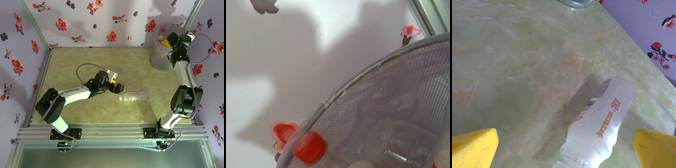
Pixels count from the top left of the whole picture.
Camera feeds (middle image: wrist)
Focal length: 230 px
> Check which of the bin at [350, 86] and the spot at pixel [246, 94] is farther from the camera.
the spot at pixel [246, 94]
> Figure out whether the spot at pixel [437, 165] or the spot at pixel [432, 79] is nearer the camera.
the spot at pixel [437, 165]
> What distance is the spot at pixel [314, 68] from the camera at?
33.3 centimeters
